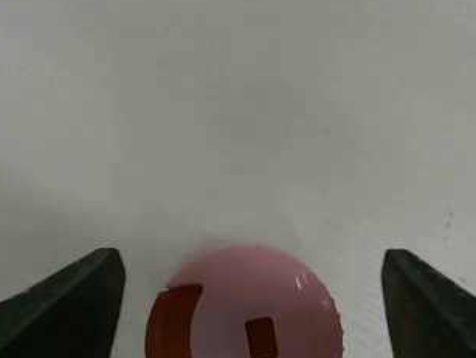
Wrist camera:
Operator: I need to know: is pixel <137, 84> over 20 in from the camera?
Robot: no
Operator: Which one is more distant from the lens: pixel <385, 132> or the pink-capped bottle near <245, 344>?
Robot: pixel <385, 132>
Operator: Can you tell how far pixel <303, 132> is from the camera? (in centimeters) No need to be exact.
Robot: 26 cm
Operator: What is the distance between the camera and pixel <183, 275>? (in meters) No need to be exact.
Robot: 0.14 m
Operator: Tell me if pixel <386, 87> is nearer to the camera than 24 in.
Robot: yes
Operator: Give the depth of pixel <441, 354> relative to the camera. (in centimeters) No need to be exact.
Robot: 10 cm
